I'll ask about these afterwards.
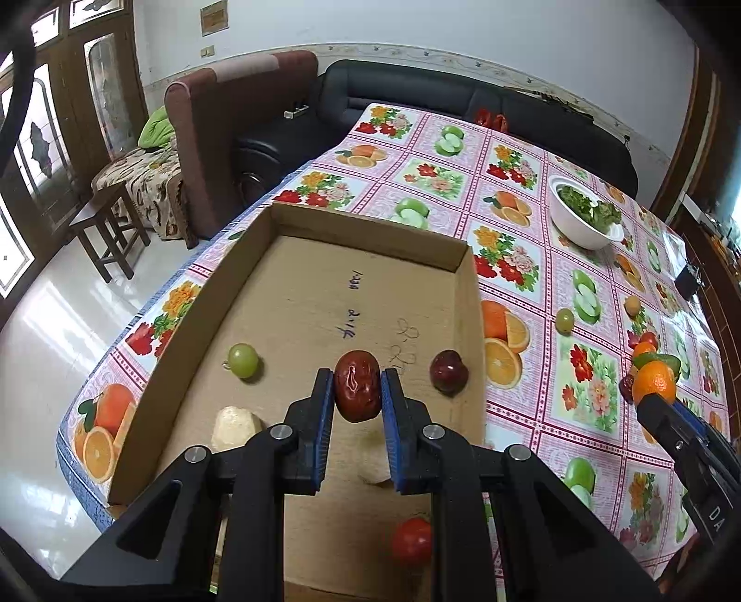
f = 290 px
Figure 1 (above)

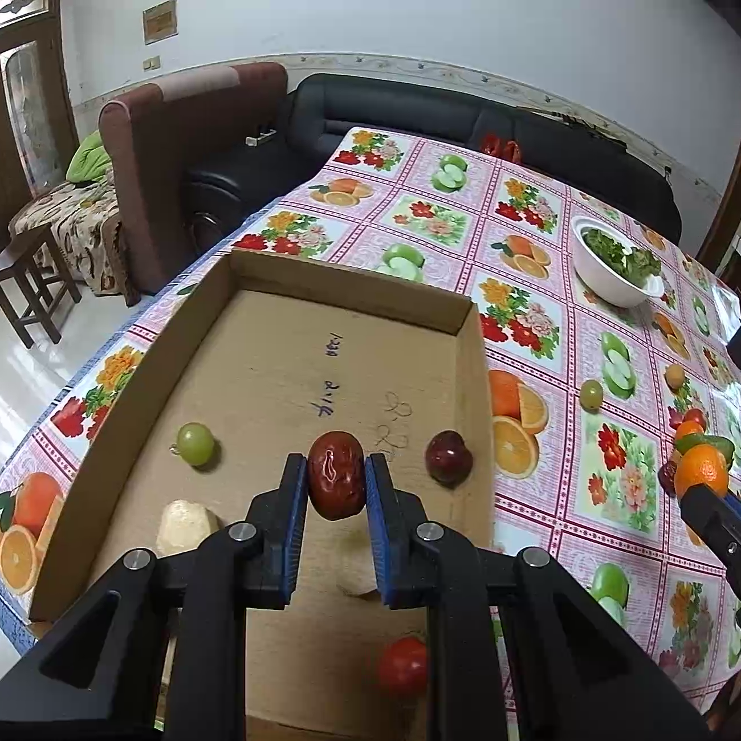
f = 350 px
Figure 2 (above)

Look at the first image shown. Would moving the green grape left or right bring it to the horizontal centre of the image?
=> Right
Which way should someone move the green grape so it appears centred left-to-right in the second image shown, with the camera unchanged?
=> Right
